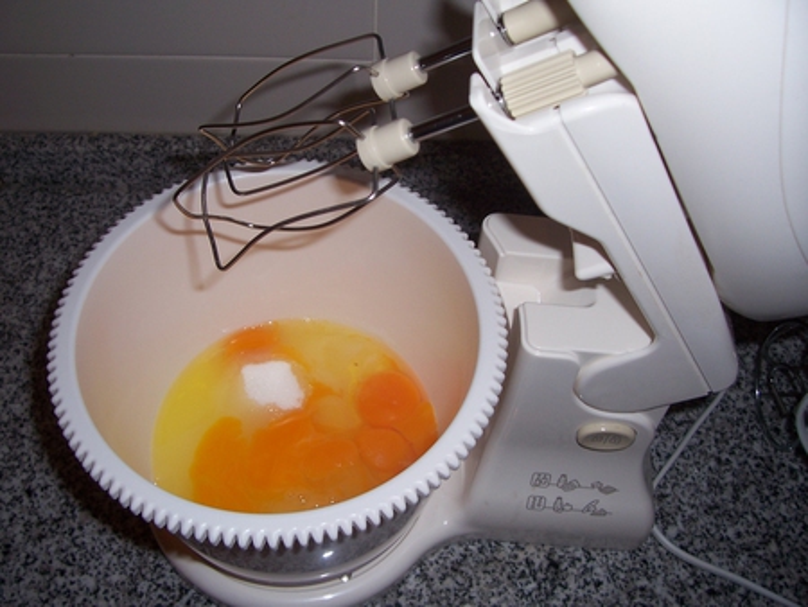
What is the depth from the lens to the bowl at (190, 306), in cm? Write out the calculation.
Edge pixels: (47, 374), (505, 374)
True size across the line of sight ≈ 25.9 cm
Apparent size = 505 - 47 = 458 px
Focal length ≈ 790 px
Distance = focal length × true size / apparent size = 790 × 25.9 / 458 = 44.7 cm
